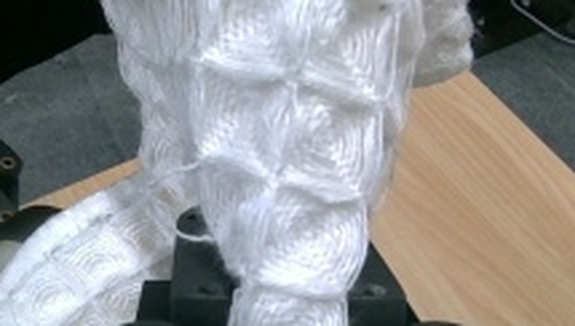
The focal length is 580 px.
What is the distance between the surface at x=242, y=241 and the cloth seen at x=279, y=89, measured point to point? In centimetres, please. No need to be exact. Digits only.
2

From where the camera sits, does the surface at x=242, y=241 lie nearer than the surface at x=464, y=172? Reply YES or NO.
YES

Camera-to-cloth seen at x=279, y=89 range? In centimetres, please. No need to be exact. Digits only.
8

